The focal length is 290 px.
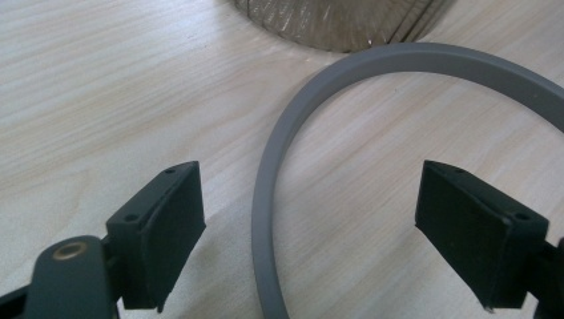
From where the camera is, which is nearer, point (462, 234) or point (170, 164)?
point (462, 234)

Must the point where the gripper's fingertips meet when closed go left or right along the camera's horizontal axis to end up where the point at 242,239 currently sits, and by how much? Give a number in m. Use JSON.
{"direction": "left", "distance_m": 0.026}

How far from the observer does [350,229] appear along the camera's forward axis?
131 millimetres

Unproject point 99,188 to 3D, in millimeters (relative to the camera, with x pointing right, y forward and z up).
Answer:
(-79, 124, -12)

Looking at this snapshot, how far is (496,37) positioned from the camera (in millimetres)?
202

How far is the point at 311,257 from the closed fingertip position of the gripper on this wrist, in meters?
0.04

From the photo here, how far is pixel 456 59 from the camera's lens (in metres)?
0.17

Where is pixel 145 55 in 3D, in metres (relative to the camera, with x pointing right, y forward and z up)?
(-0.075, 0.156, 0.057)

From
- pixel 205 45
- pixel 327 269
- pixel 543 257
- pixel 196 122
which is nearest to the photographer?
pixel 543 257

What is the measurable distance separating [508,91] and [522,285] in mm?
154

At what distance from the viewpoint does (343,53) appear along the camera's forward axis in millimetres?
173

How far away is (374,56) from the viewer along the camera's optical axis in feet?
0.53

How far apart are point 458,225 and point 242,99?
11.3 cm

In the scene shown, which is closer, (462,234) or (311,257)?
(462,234)

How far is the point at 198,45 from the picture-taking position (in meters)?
0.16

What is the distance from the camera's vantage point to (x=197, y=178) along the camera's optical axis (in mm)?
95

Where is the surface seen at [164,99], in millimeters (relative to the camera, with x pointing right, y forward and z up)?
(-60, 146, 31)

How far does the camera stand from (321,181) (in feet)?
0.46

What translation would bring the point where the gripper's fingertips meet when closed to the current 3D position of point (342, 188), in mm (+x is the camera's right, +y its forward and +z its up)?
(19, 25, -6)

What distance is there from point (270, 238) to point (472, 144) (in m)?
0.13

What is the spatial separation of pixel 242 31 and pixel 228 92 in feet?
0.15

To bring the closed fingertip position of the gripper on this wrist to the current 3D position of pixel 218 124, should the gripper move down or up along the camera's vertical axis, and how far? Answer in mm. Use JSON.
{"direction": "up", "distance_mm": 25}

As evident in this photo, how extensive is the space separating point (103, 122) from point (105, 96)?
0.02 m

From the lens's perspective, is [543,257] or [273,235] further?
[273,235]

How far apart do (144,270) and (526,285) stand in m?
0.09

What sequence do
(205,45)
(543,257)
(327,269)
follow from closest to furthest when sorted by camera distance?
(543,257) < (327,269) < (205,45)

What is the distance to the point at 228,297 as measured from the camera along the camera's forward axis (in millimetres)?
113
